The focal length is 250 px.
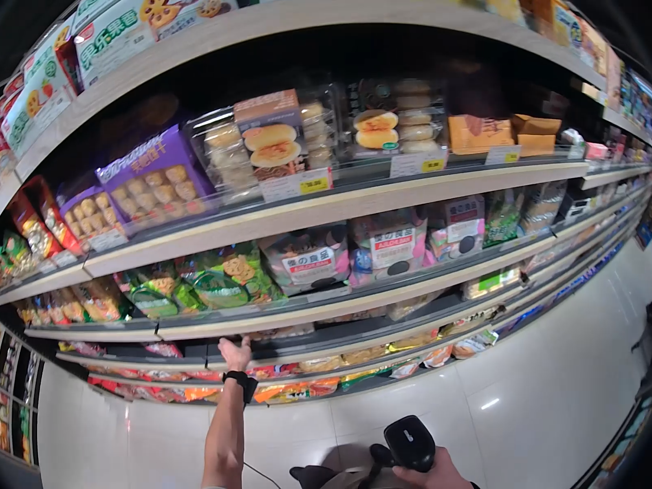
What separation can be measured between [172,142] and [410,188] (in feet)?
1.062

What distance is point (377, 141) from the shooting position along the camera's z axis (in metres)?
0.333

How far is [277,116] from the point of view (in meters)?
0.242

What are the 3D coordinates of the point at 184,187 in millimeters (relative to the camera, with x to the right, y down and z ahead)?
(-191, -78, 296)

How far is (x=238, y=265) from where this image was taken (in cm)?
41.1

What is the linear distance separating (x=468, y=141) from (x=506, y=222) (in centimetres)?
32.0

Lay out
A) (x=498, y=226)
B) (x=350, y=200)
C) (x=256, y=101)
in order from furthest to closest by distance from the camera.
1. (x=498, y=226)
2. (x=350, y=200)
3. (x=256, y=101)

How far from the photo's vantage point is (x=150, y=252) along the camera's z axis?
1.086 ft

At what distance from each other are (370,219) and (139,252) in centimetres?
40.0

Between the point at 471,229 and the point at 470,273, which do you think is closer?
the point at 471,229

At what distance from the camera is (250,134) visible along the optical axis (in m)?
0.253

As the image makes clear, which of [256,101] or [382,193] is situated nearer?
[256,101]

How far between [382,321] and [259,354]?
56.4cm

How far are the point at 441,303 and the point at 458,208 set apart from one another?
0.435m

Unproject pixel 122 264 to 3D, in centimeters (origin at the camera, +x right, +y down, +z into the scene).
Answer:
(-36.3, 3.7, 33.9)

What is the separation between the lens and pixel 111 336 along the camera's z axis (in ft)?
1.802

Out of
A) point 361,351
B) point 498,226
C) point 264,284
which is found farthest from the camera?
point 361,351

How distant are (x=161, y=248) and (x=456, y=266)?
23.99 inches

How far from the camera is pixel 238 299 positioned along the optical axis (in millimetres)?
465

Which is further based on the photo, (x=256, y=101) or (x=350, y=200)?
(x=350, y=200)

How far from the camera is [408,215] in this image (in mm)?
436

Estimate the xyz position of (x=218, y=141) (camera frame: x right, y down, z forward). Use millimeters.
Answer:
(-124, -121, 255)

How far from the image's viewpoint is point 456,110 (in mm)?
315
